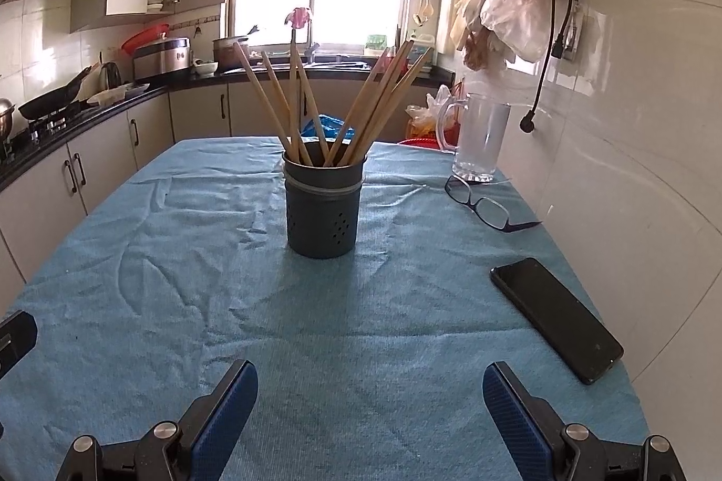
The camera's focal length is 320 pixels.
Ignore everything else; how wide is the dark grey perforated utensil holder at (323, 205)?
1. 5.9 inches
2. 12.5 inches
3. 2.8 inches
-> 3.
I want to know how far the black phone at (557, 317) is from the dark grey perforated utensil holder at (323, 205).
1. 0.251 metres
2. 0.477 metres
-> 1.
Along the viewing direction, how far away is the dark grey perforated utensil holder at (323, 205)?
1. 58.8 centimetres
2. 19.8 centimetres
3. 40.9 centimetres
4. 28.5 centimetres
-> 4.
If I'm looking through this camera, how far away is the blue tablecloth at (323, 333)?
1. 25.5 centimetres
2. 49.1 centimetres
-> 1.
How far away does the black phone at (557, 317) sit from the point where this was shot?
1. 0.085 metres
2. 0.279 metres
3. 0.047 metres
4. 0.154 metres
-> 2.
